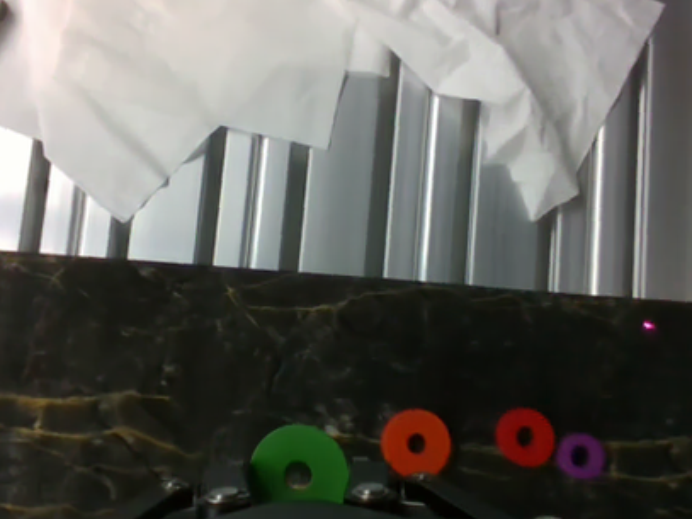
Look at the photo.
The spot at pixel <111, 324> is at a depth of 35 cm.
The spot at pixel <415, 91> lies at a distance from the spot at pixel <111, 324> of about 18 cm.
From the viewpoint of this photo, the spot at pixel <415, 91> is 37 cm away.
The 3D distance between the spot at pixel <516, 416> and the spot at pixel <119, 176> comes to 21 cm.
